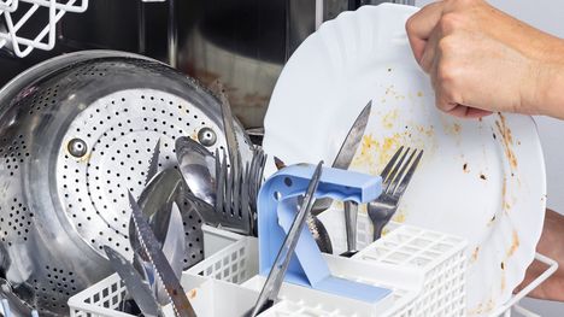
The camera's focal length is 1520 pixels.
Do you know how wide the metal fork located at column 393, row 187 is? Tell me briefly.

Something like 0.02 m.

how far away is the spoon located at column 197, row 168 from the metal knife located at column 346, row 153
Tell me briefly.

Roughly 0.13 m.

